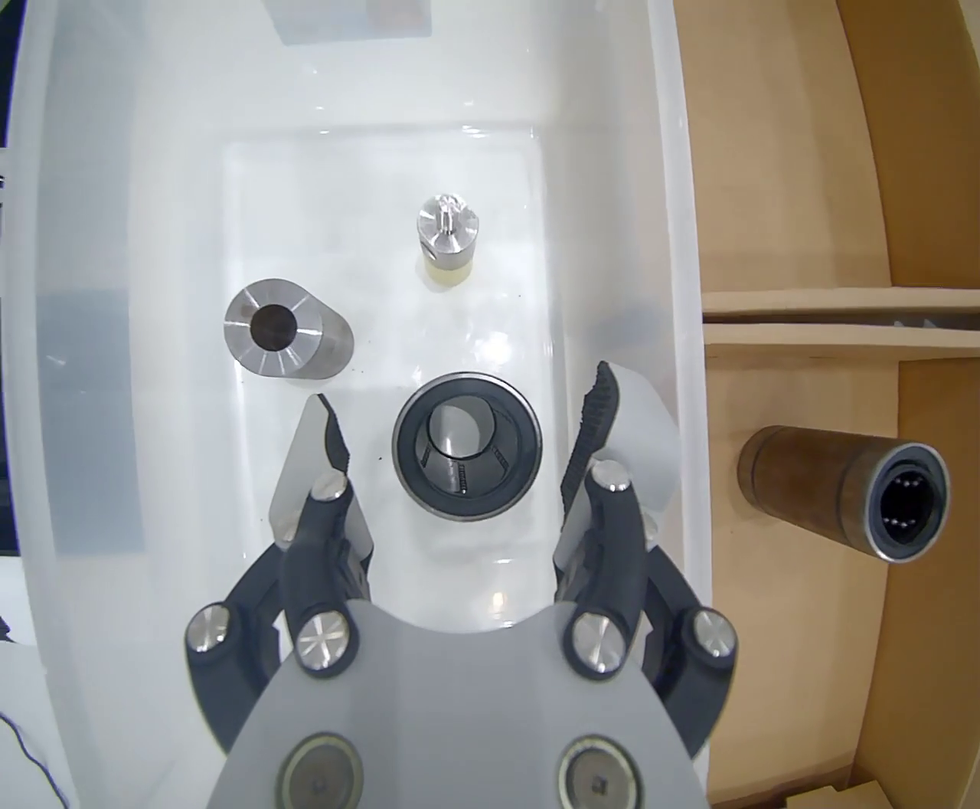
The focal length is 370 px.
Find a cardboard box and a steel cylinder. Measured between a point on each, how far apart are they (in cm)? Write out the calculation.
Cardboard box: at (788, 191), depth ≈ 20.6 cm
Steel cylinder: at (288, 329), depth ≈ 14.7 cm
Gap across the image ≈ 27.8 cm
Depth gap = 20.6 - 14.7 = 5.9 cm
Distance = √(gap across the image² + depth gap²) = √(27.8² + 5.9²) = 28.4 cm
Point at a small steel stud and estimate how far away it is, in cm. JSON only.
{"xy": [449, 230], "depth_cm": 14.6}
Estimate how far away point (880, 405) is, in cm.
21.3
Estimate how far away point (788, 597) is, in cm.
21.0
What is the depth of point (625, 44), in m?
0.115
